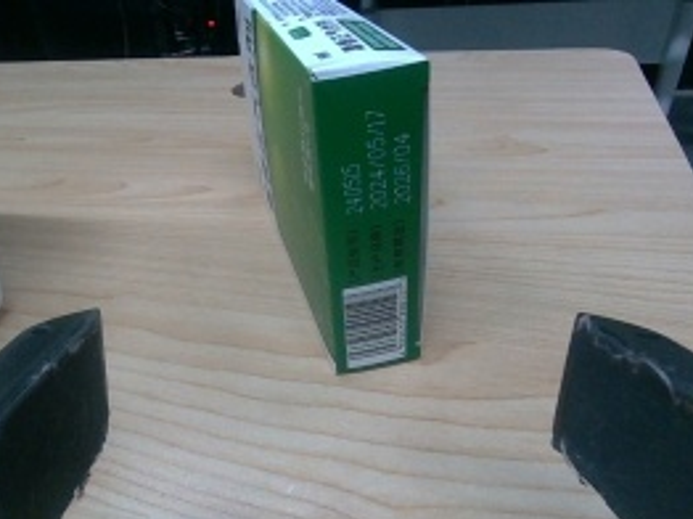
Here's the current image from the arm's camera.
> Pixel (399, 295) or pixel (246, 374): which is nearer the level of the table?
pixel (246, 374)
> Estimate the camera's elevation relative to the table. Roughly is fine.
roughly 13 cm
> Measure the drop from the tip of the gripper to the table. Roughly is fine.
roughly 5 cm
